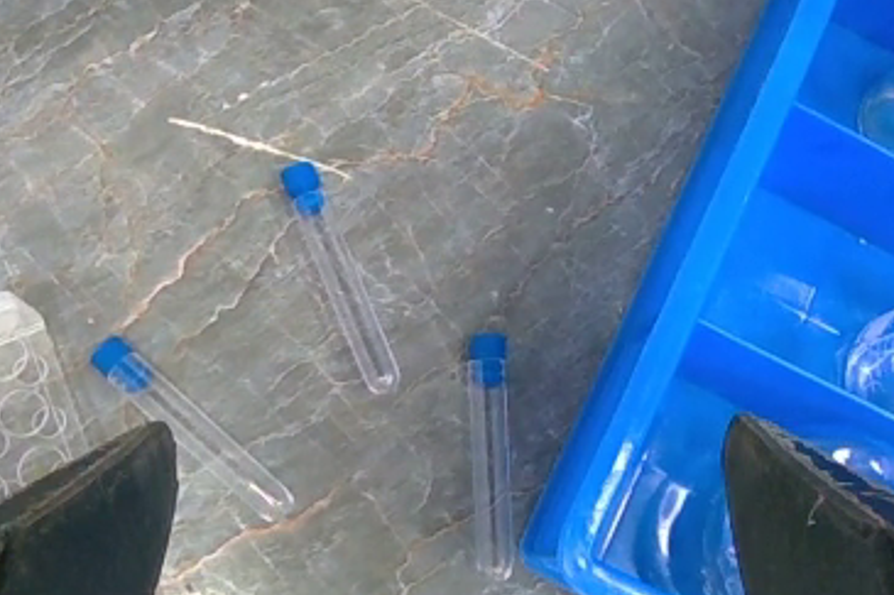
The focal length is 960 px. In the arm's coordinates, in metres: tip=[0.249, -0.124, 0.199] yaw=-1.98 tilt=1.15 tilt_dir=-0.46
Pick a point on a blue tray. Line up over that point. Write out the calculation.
Blue tray: pixel (802, 231)
Where the gripper would land: (400, 524)
Error right in the image ≈ 0.151 m
Error up in the image ≈ 0.108 m
Image right, in the arm's axes = (cos(yaw), sin(yaw)) = (cos(-1.98), sin(-1.98)) = (-0.398, -0.917)
Image up, in the arm's axes = (-sin(yaw), cos(yaw)) = (0.917, -0.398)
Move = error right * image right + error up * image up = 0.151 * (-0.398, -0.917) + 0.108 * (0.917, -0.398) = (0.039, -0.181) m
Goal = tip + move = (0.249, -0.124) + (0.039, -0.181) = (0.288, -0.305) m
Distance to move = sqrt(0.039^2 + (-0.181)^2) = 0.185 m
Lined up before the move (within 0.02 m)? 0.185 >= 0.02, so no
